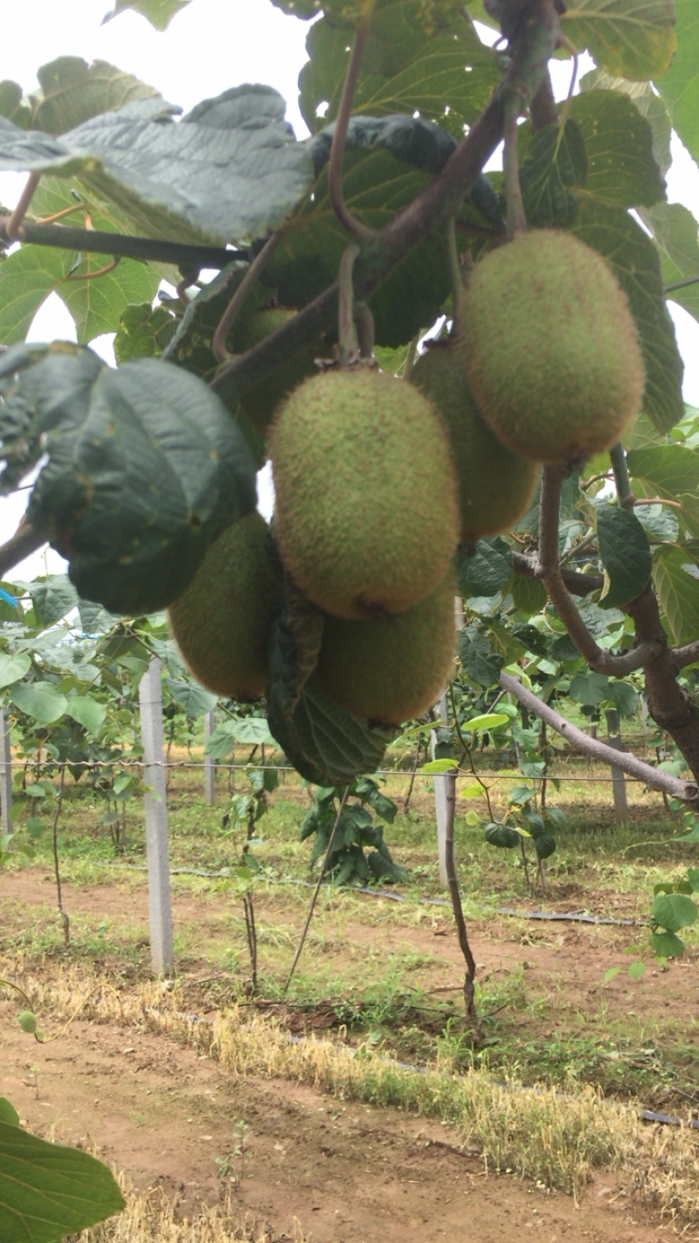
Between the green leaf at (640,300) and the cluster of kiwi fruit at (412,476), the greater distance from the camera belongs to the green leaf.
The straight-line distance between the kiwi fruit at (364,492) and the cluster of kiwi fruit at (412,476) is 0.6 inches.
The camera sees the kiwi fruit at (364,492) at a depth of 16.4 inches.
The camera sees the point at (591,305) at a depth of 17.3 inches.
The distance of the green leaf at (640,300) from the point at (424,663) is about 6.5 inches.
Looking through the camera, the point at (144,428) is about 16.0 inches away.
The range from the camera to the point at (424,663) is 17.7 inches.
